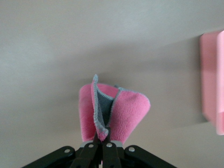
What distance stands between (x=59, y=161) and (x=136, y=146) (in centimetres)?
6.0

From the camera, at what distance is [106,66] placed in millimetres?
480

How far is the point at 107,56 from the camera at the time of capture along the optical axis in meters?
0.468

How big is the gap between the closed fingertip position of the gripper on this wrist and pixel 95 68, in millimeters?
345

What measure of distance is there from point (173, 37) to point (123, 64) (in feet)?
0.605

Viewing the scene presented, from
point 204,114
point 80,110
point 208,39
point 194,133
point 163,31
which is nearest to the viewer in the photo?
point 80,110

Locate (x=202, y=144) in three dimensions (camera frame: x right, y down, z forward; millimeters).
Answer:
(379, 255, 568)

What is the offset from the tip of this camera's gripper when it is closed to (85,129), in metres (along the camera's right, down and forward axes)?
(-0.026, 0.000, 0.018)

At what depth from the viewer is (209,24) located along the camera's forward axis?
41.7 cm

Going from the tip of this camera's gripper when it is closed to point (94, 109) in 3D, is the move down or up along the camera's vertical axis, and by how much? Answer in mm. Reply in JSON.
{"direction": "up", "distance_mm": 31}

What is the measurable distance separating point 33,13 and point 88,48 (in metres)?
0.205

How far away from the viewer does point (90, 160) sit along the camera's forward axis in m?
0.091

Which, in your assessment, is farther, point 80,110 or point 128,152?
point 80,110

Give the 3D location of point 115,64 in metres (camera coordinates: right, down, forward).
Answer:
(0.010, -0.071, 0.476)

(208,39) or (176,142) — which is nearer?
(208,39)

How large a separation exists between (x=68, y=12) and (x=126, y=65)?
25.6cm

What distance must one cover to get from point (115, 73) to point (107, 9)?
209 millimetres

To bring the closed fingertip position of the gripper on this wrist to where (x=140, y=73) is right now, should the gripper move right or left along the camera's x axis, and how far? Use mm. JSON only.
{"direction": "right", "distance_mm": 108}

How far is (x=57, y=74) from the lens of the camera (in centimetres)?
50.0

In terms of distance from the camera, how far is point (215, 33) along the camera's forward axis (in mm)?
353

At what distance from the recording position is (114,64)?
1.561ft

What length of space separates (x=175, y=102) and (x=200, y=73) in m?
0.133

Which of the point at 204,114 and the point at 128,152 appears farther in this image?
the point at 204,114

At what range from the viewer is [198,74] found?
470 millimetres

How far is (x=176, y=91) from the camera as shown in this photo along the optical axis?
49.7 centimetres

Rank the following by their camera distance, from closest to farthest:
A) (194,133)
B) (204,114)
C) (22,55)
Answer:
(22,55) < (204,114) < (194,133)

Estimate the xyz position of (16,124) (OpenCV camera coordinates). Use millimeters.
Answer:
(-421, 174, 587)
